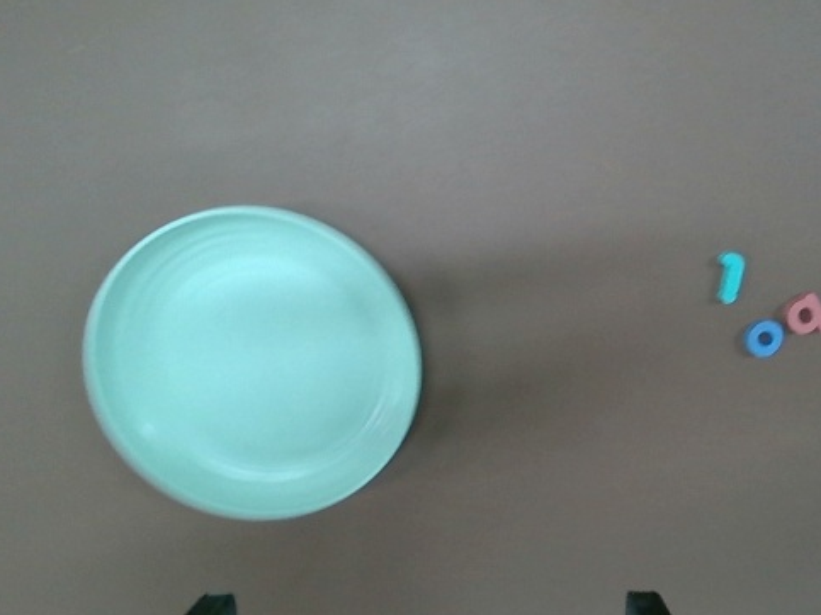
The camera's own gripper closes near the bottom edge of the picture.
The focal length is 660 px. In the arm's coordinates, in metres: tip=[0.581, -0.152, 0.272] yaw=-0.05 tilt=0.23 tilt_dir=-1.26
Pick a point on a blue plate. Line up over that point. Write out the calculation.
Blue plate: pixel (252, 345)
Where the gripper would land: (423, 328)
Error right in the image ≈ -0.108 m
Error up in the image ≈ -0.005 m
Image right, in the arm's axes = (cos(yaw), sin(yaw)) = (cos(-0.05), sin(-0.05)) = (0.999, -0.050)
Image up, in the arm's axes = (-sin(yaw), cos(yaw)) = (0.050, 0.999)
Move = error right × image right + error up × image up = -0.108 × (0.999, -0.050) + (-0.005) × (0.050, 0.999) = (-0.108, 0.000) m
Target = tip + move = (0.581, -0.152) + (-0.108, 0.000) = (0.473, -0.152) m
Distance to move = √((-0.108)² + 0.000²) = 0.108 m
Already lined up (within 0.02 m)? 0.108 ≥ 0.02, so no
